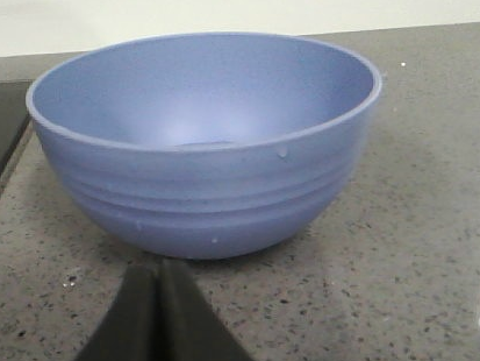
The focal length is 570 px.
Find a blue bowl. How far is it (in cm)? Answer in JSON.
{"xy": [200, 104], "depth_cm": 33.2}
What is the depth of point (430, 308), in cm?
21.8
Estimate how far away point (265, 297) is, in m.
0.229
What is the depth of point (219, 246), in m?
0.218
